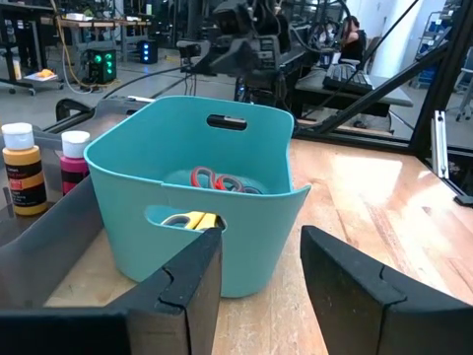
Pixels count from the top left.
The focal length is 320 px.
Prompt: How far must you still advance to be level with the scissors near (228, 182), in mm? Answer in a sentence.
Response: Projected onto the approach axis, the distance from the fingertips to the scissors near (228, 182) comes to 320 mm.

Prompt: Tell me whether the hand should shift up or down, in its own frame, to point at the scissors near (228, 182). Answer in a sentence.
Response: In the gripper frame, pointing straight at the scissors near (228, 182) requires the gripper to move down.

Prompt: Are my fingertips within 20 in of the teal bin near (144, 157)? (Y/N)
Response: Y.

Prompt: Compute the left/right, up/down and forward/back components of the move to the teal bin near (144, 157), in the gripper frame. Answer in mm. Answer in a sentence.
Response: The fingertips will meet the teal bin near (144, 157) after a gripper-frame move of 118 mm to the left, 53 mm down and 289 mm forward.

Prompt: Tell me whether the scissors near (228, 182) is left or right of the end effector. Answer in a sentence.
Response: With the gripper as reference, the scissors near (228, 182) sits to the left.

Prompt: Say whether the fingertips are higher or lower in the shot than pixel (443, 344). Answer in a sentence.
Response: In the shot, the fingertips appear higher than pixel (443, 344).

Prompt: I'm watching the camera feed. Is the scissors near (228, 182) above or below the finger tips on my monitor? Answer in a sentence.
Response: The scissors near (228, 182) appears above the finger tips in the frame.

